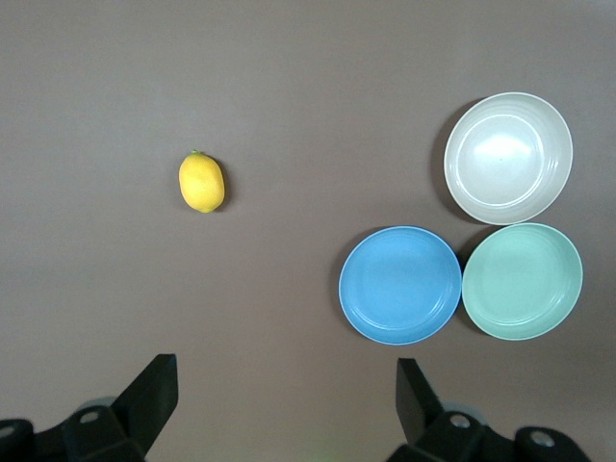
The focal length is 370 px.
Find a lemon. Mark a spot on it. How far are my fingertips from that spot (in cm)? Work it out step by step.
Where the fingertips would meet: at (287, 376), depth ~ 16.4 cm
Lemon: at (202, 185), depth ~ 51.7 cm
Forward = object depth - fingertip depth = 51.7 - 16.4 = 35.3 cm
Right of the fingertips ~ -14.0 cm
Down from the fingertips ~ -13.1 cm
Distance = sqrt(forward**2 + right**2 + down**2) = sqrt(35.3**2 + (-14.0)**2 + (-13.1)**2) = 40.2 cm
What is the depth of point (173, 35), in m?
0.54
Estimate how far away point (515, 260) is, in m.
0.61
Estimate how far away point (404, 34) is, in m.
0.55
